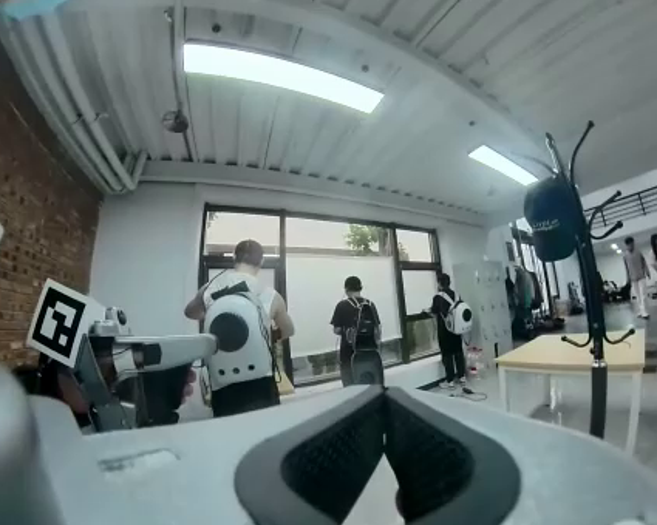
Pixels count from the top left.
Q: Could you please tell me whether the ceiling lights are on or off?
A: They are on.
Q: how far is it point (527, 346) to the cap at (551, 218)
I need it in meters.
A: 1.65
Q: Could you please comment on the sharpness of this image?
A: Somewhat soft, with little fine detail.
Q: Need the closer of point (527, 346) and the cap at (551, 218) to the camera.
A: cap at (551, 218)
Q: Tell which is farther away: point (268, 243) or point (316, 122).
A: point (268, 243)
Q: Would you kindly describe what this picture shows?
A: A wide-angle view from a gripper shows a room where several people wearing backpack-like gear stand facing the windows, with a brick wall on the left and a coat rack and a table on the right.
